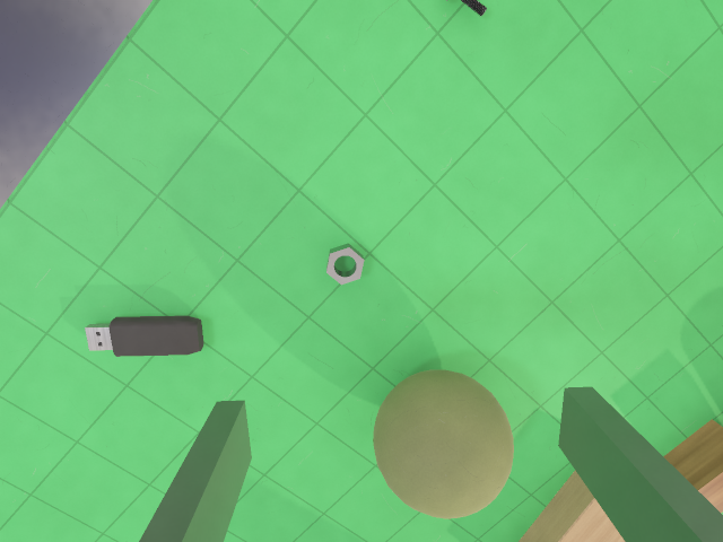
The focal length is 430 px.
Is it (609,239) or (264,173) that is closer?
(264,173)

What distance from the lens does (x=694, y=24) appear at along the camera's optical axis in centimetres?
18.5

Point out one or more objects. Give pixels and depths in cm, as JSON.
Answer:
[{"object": "nut", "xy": [347, 274], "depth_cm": 20.1}, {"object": "ball", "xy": [443, 444], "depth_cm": 17.0}, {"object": "plug", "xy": [147, 335], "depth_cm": 19.8}, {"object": "block", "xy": [702, 462], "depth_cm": 23.9}]

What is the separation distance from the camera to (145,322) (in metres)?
0.197

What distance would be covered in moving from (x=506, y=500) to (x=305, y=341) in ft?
0.528

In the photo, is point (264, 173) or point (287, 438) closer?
point (264, 173)

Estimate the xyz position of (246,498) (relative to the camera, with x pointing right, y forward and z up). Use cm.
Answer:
(-6.5, 24.2, -12.9)

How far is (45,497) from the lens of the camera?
0.759ft

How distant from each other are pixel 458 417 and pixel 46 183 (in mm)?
201

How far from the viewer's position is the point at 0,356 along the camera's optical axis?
205mm

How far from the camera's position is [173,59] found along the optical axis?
6.83 inches

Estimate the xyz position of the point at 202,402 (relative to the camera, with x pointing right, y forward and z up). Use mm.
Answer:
(-83, 221, -69)

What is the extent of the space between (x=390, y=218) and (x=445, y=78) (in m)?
0.065

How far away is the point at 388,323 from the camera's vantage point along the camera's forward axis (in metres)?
0.216

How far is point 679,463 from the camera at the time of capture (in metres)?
0.247

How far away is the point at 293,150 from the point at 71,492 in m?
0.220

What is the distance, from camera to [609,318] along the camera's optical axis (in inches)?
8.86

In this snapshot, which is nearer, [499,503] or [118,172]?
[118,172]
